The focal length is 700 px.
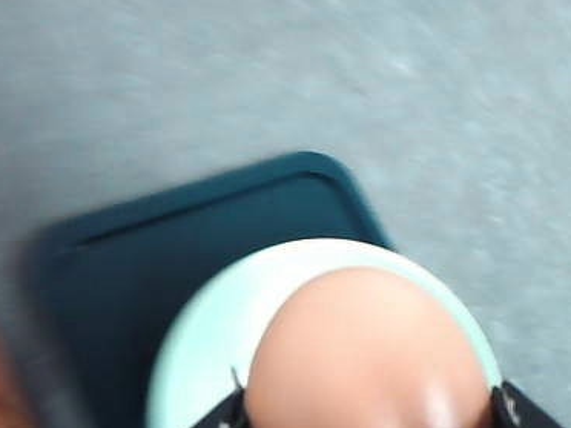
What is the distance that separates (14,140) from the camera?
35.7 centimetres

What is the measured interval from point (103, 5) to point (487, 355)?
0.935 ft

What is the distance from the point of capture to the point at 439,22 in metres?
0.473

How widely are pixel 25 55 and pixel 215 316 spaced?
0.189 metres

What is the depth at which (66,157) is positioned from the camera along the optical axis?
14.12 inches

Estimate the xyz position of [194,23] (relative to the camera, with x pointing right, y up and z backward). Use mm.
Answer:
(-52, 110, -420)

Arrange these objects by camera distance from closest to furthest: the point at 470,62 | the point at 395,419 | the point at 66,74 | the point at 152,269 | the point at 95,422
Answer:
the point at 395,419
the point at 95,422
the point at 152,269
the point at 66,74
the point at 470,62

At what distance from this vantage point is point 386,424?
0.105m

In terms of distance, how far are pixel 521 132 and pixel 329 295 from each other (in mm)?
363

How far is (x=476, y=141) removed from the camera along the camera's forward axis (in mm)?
429

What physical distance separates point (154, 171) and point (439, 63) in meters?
0.204

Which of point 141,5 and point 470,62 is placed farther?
point 470,62

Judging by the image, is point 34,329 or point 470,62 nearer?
point 34,329

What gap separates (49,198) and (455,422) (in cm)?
27.7

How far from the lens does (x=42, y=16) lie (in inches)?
15.65

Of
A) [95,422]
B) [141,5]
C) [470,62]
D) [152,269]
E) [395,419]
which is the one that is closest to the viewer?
[395,419]

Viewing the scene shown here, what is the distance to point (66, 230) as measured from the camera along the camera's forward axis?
13.02 inches

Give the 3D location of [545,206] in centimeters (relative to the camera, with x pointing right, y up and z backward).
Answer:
(16.1, 0.5, -41.7)

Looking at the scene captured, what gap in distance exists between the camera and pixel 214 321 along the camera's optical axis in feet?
0.919

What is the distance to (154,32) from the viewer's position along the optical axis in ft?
1.345

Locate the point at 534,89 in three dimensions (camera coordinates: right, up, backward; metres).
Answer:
(0.170, 0.086, -0.465)

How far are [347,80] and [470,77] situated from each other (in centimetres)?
9.0

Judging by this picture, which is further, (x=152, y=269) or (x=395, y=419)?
(x=152, y=269)
